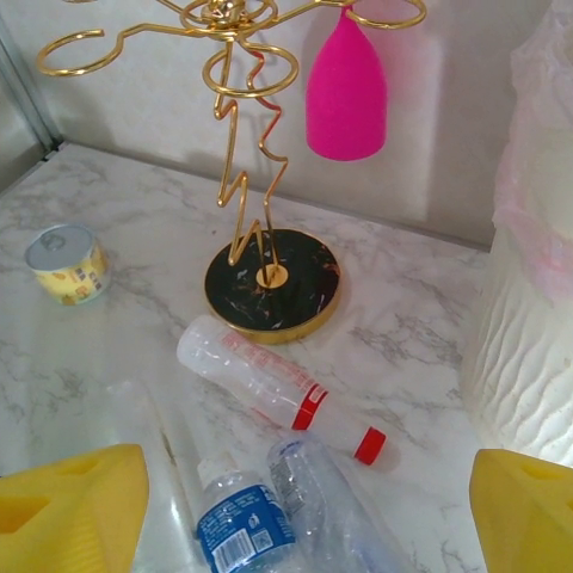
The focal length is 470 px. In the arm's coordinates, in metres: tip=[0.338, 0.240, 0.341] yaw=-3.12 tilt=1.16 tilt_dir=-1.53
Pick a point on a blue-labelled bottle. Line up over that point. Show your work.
Blue-labelled bottle: at (238, 525)
Where the gripper would land: below the picture
Gap right in the picture ≈ -0.064 m
Gap up in the picture ≈ 0.058 m
Picture right, in the arm's axes = (cos(yaw), sin(yaw)) = (cos(-3.12), sin(-3.12)) = (-1.000, -0.022)
Picture up, in the arm's axes = (-sin(yaw), cos(yaw)) = (0.022, -1.000)
Move = gap right × picture right + gap up × picture up = -0.064 × (-1.000, -0.022) + 0.058 × (0.022, -1.000) = (0.065, -0.057) m
Target = tip + move = (0.338, 0.240) + (0.065, -0.057) = (0.403, 0.183) m
Length of the move = √(0.065² + (-0.057)²) = 0.086 m
Already lined up (within 0.02 m)? 0.086 ≥ 0.02, so no
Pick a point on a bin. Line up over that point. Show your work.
Bin: at (570, 334)
Where the gripper would land: below the picture
Gap right in the picture ≈ 0.131 m
Gap up in the picture ≈ 0.113 m
Picture right, in the arm's axes = (cos(yaw), sin(yaw)) = (cos(-3.12), sin(-3.12)) = (-1.000, -0.022)
Picture up, in the arm's axes = (-sin(yaw), cos(yaw)) = (0.022, -1.000)
Move = gap right × picture right + gap up × picture up = 0.131 × (-1.000, -0.022) + 0.113 × (0.022, -1.000) = (-0.129, -0.116) m
Target = tip + move = (0.338, 0.240) + (-0.129, -0.116) = (0.209, 0.124) m
Length of the move = √((-0.129)² + (-0.116)²) = 0.173 m
Already lined up (within 0.02 m)? 0.173 ≥ 0.02, so no
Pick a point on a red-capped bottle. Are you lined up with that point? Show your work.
Red-capped bottle: at (265, 388)
Where the gripper would land: below the picture
Gap right in the picture ≈ -0.052 m
Gap up in the picture ≈ 0.172 m
Picture right, in the arm's axes = (cos(yaw), sin(yaw)) = (cos(-3.12), sin(-3.12)) = (-1.000, -0.022)
Picture up, in the arm's axes = (-sin(yaw), cos(yaw)) = (0.022, -1.000)
Move = gap right × picture right + gap up × picture up = -0.052 × (-1.000, -0.022) + 0.172 × (0.022, -1.000) = (0.056, -0.171) m
Target = tip + move = (0.338, 0.240) + (0.056, -0.171) = (0.394, 0.069) m
Length of the move = √(0.056² + (-0.171)²) = 0.180 m
Lined up (within 0.02 m)? 0.180 ≥ 0.02, so no
